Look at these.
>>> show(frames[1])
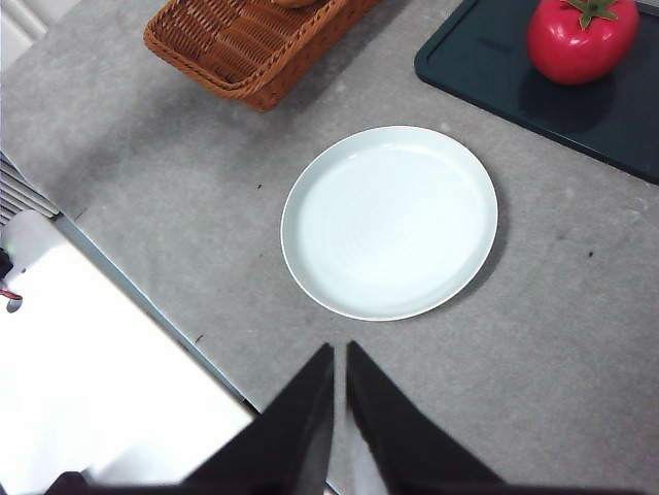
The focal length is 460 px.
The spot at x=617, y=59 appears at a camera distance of three hundred seventy-nine millimetres.
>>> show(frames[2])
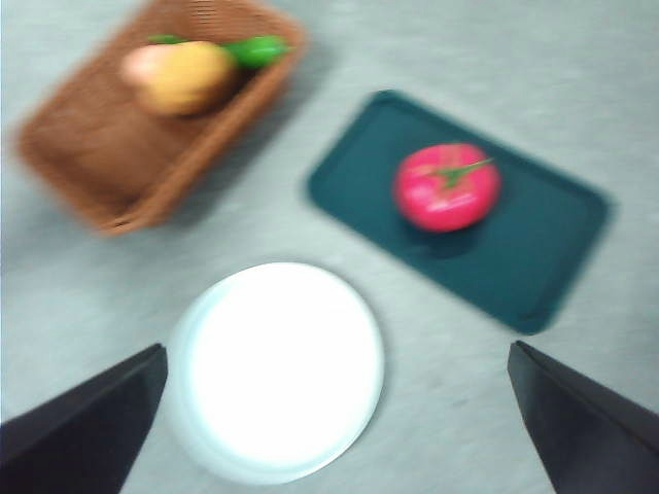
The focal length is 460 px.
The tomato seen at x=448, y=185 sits three hundred ninety-four millimetres from the camera.
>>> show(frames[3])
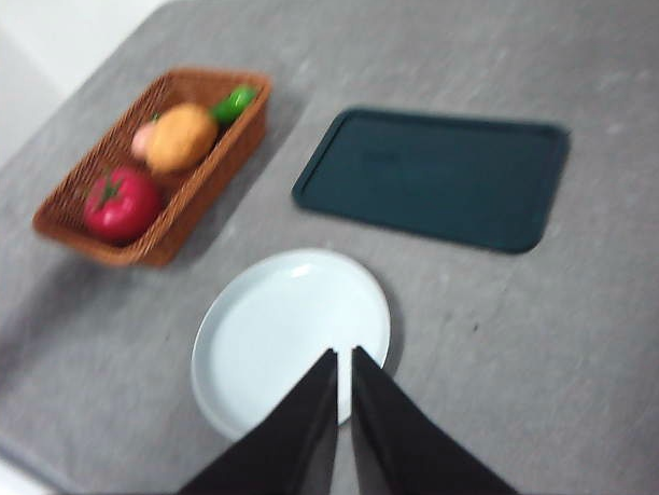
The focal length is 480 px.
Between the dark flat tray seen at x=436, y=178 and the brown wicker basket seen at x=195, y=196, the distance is two hundred sixty-five millimetres.
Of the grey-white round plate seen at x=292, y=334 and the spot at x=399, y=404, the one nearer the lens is the spot at x=399, y=404.
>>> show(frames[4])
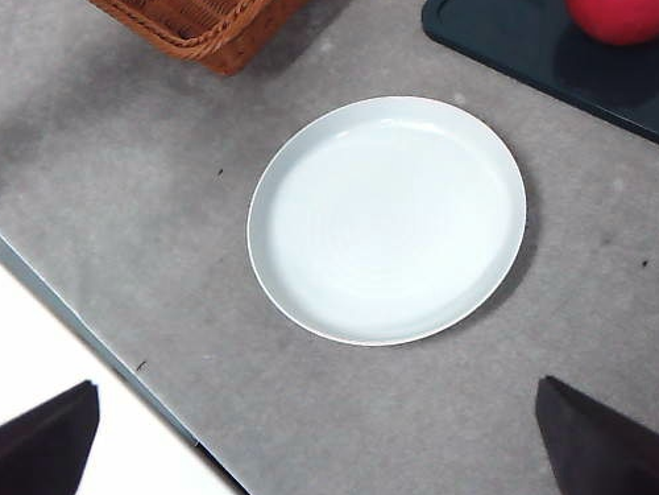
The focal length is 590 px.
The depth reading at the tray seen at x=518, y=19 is four hundred fifty-two millimetres.
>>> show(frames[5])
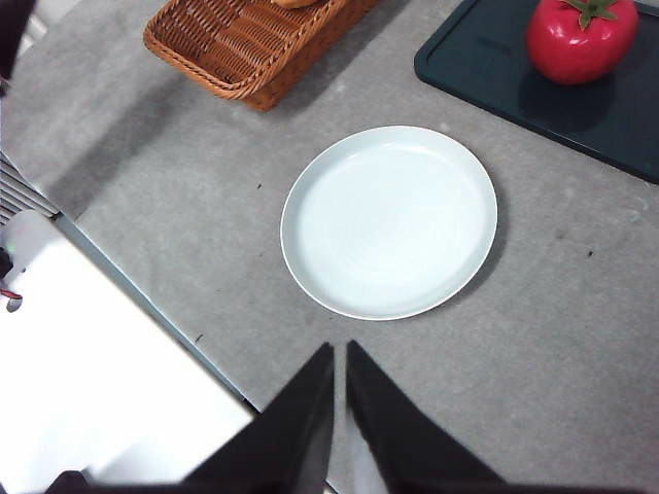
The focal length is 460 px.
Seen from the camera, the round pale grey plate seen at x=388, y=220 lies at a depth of four hundred eight millimetres.
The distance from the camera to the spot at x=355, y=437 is one hundred seven millimetres.
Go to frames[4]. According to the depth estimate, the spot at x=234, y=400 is three hundred eighty-three millimetres from the camera.
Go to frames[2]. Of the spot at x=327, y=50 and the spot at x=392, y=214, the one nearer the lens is the spot at x=392, y=214.
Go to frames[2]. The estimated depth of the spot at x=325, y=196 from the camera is four hundred seventy-five millimetres.
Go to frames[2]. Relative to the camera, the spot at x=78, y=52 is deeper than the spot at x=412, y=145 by one hundred twelve millimetres.
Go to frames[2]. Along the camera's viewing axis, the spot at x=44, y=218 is five hundred eleven millimetres out.
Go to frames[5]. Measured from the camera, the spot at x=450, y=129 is four hundred thirty-five millimetres away.
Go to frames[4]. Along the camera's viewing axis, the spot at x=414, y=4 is four hundred eighty-eight millimetres out.
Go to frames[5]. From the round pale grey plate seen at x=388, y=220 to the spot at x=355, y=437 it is three hundred twelve millimetres.
